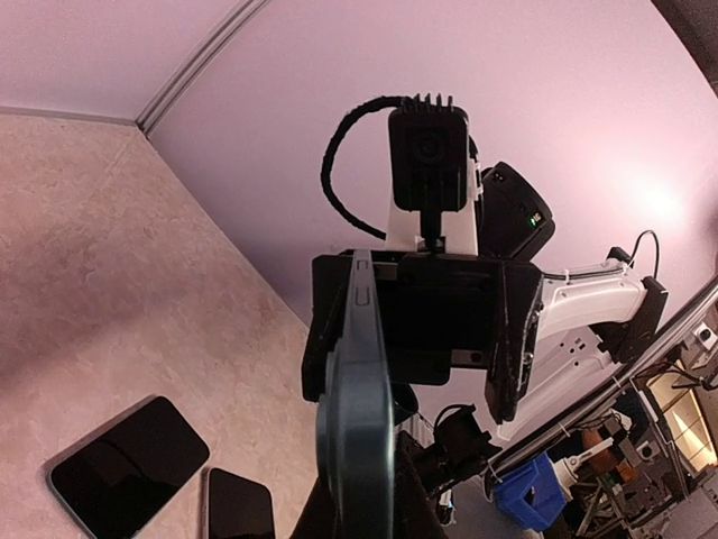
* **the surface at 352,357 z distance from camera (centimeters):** 6.4
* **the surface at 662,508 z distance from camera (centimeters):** 224.8
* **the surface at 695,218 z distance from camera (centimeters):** 58.7
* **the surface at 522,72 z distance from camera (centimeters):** 58.9
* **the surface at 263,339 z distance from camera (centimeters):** 52.0
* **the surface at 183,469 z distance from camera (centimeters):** 27.4
